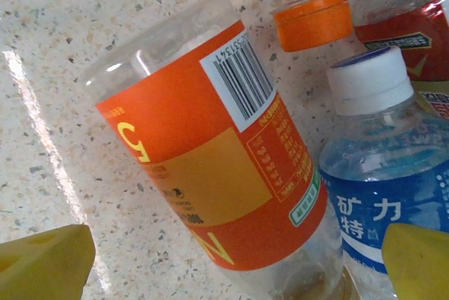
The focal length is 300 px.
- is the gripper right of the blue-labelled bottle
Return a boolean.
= False
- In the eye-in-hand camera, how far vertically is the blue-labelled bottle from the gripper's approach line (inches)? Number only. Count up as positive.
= 0.4
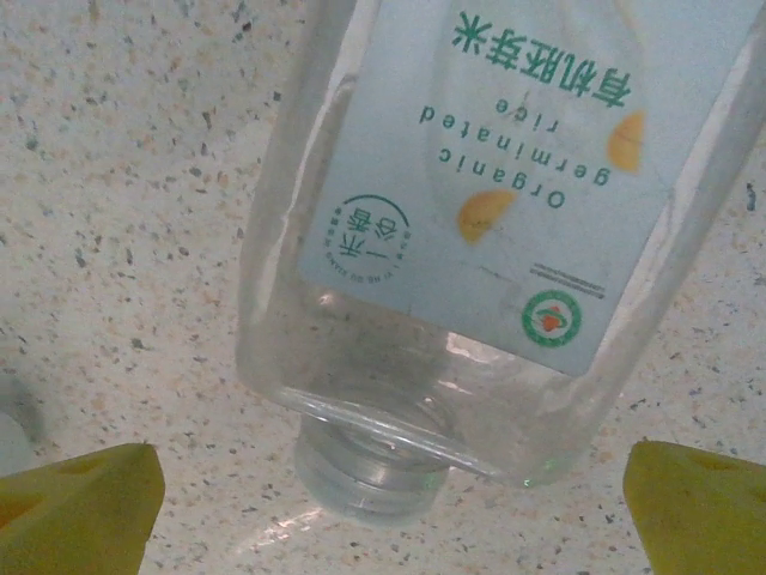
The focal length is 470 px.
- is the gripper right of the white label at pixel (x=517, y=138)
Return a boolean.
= False
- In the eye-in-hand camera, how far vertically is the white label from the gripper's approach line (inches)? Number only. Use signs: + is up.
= 2.4
